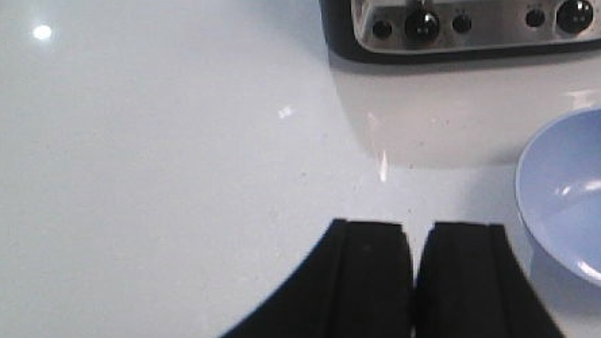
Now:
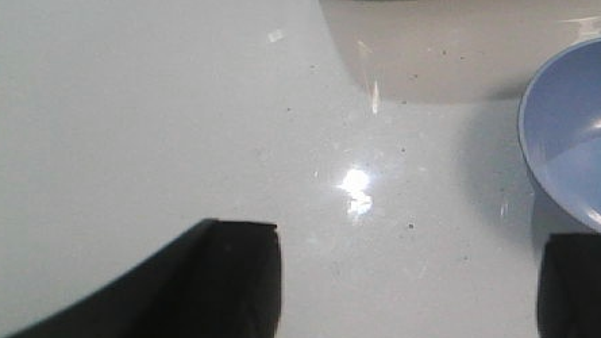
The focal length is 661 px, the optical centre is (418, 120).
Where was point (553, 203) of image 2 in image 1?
[550, 258]
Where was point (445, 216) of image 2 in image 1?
hidden
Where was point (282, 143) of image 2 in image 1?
[298, 206]
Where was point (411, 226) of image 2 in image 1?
hidden
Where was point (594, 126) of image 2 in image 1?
[586, 188]
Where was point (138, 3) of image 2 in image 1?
[169, 81]
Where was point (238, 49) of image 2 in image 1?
[258, 121]
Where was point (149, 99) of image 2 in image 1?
[176, 167]
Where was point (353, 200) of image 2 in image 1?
hidden
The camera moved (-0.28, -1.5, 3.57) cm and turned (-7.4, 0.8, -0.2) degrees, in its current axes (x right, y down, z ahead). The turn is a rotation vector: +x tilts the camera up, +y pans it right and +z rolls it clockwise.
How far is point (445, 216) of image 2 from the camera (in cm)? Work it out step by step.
In image 1: hidden, so can't triangulate
Depth ≈ 38.1 cm
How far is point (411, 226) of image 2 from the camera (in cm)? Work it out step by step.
In image 1: hidden, so can't triangulate
Depth ≈ 37.8 cm
